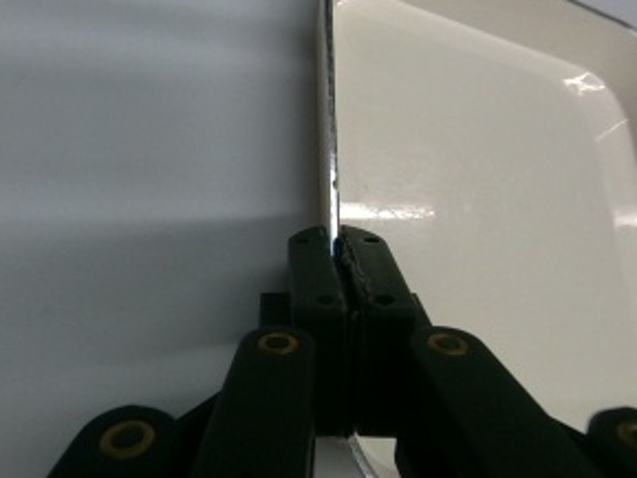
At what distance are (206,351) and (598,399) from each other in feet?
0.458

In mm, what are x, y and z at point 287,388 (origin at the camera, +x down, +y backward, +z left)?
(19, -61, 4)

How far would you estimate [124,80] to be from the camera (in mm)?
115

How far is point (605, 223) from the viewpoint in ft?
0.645

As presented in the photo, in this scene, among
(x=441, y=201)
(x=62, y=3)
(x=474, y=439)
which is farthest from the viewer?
(x=441, y=201)

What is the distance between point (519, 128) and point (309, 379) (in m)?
0.163

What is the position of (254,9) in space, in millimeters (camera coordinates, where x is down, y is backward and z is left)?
(-67, -138, 19)

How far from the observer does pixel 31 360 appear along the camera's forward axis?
0.093m

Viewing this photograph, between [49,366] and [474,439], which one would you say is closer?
[474,439]

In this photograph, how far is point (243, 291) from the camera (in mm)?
118

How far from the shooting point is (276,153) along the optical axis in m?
0.127

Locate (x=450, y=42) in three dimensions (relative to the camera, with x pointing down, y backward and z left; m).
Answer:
(-0.075, -0.186, -0.050)

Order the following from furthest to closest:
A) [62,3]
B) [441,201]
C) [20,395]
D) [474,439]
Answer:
[441,201], [62,3], [20,395], [474,439]

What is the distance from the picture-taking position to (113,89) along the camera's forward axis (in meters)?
0.113

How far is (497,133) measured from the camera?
0.185 m

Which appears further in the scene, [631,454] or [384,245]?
[384,245]

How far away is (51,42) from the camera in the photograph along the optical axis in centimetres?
10.9

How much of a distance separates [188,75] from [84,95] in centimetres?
2.6

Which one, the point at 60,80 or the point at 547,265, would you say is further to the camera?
the point at 547,265

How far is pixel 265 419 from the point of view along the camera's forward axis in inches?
2.17

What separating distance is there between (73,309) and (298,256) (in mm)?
49

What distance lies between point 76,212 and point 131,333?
0.030m

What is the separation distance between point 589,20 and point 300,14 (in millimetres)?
120
